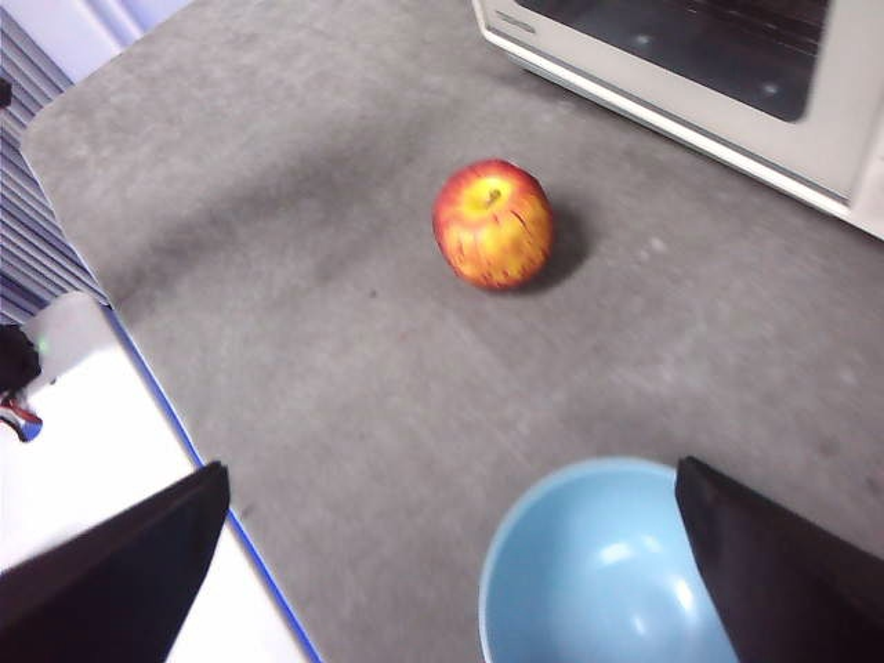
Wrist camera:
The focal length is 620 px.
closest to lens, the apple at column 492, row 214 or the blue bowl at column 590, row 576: The blue bowl.
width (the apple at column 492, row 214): 6.8 cm.
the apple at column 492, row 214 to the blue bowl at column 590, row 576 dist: 19.8 cm.
